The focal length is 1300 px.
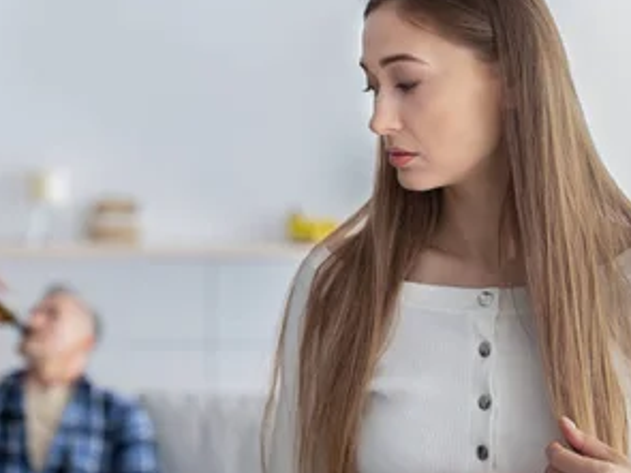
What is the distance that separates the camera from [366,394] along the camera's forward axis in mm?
1252

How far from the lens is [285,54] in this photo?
601 centimetres

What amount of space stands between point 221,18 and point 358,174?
0.96 meters

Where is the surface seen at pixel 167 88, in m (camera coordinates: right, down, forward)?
(-0.68, -0.68, 5.95)

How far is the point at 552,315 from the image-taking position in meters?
1.18

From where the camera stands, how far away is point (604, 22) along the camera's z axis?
485cm

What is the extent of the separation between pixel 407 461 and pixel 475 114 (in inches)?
12.9

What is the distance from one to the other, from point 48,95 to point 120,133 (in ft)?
1.24

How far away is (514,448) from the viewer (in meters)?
1.22

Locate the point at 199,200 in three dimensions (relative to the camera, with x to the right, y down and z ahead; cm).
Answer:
(-53, -17, 599)

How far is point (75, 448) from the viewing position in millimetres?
2569

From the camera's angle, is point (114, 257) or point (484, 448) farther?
point (114, 257)

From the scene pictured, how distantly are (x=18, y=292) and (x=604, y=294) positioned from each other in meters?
4.86

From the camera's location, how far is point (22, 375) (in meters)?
2.66

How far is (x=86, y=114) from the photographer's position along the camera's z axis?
5.91 m

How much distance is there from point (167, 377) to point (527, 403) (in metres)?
4.68

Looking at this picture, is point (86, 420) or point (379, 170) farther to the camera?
point (86, 420)

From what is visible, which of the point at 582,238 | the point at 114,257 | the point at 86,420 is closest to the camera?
the point at 582,238

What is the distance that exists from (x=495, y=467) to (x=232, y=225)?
485 cm

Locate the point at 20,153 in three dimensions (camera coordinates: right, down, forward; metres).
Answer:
(-1.35, -0.38, 5.88)

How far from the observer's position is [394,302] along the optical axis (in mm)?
1268

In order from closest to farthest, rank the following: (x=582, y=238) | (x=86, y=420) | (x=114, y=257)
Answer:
(x=582, y=238), (x=86, y=420), (x=114, y=257)

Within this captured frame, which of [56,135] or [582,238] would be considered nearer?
[582,238]
